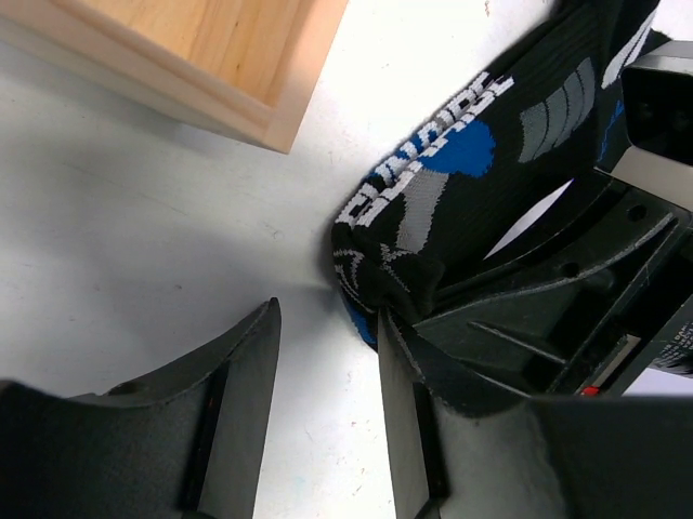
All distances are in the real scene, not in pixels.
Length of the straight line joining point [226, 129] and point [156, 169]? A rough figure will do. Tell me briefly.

Point [226, 129] and point [156, 169] sit about 2 inches from each other.

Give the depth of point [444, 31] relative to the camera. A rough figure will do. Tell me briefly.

Measured from the camera, point [444, 31] is 6 inches away.

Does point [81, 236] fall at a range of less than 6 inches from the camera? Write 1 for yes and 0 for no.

1

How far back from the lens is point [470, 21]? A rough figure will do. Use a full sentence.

Seen from the camera, point [470, 21] lies at a depth of 7 inches.

